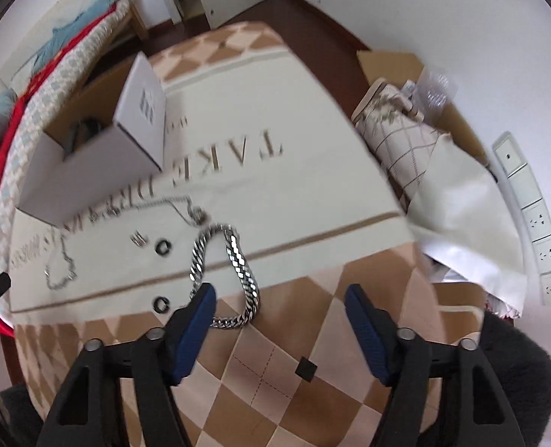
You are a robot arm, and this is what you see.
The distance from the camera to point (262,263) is 15.6 centimetres.
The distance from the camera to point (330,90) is 80.0 centimetres.
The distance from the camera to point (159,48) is 113.9 centimetres.
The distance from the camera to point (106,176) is 16.5 centimetres.
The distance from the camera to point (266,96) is 20.6 centimetres.
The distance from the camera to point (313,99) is 20.0 centimetres.
